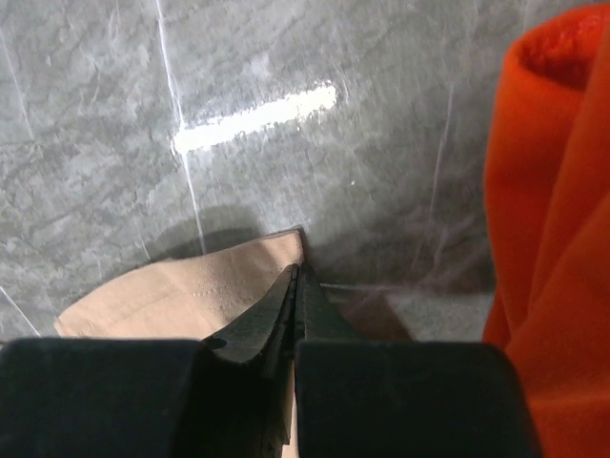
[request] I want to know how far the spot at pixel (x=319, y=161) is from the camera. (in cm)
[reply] 13.2 cm.
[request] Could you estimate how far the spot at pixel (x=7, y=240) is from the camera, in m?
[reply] 0.200 m.
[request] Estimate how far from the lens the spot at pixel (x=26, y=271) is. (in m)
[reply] 0.206 m.
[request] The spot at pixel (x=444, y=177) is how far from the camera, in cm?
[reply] 12.2 cm.
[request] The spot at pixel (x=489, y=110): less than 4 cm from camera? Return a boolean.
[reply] False
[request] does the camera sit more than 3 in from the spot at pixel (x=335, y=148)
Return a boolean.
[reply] True
